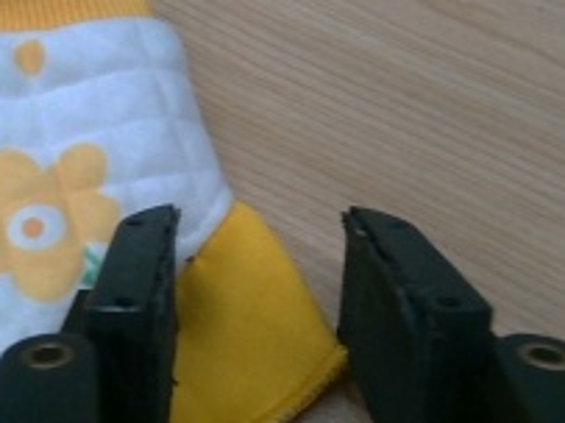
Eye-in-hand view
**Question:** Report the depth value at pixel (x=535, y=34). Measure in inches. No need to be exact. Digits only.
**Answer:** 6

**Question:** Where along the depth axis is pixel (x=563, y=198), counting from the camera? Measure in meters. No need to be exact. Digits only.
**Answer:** 0.13

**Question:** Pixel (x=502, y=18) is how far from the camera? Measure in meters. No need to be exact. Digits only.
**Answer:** 0.16

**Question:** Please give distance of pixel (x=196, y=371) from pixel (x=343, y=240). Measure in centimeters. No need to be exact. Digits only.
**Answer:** 5

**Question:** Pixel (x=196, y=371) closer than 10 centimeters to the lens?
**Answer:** Yes

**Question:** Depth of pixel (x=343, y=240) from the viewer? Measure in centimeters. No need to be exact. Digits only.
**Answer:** 12

